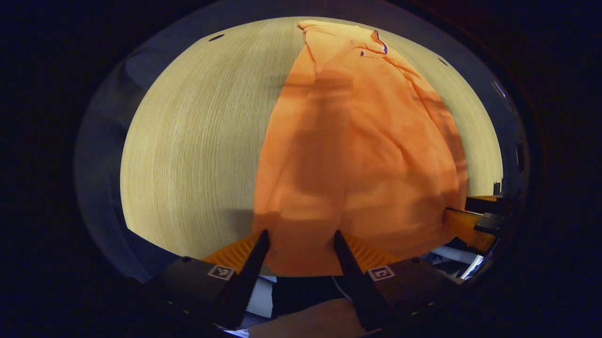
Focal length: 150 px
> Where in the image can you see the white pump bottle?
There isn't a white pump bottle in this view.
> How far off is pixel (375, 113) from whoever took this picture?
Roughly 6.0 in from the viewpoint.
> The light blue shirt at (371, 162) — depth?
I can't tell, because I don't see any light blue shirt.
> What's the camera depth reading for pixel (213, 143)?
The depth is 5.9 in.
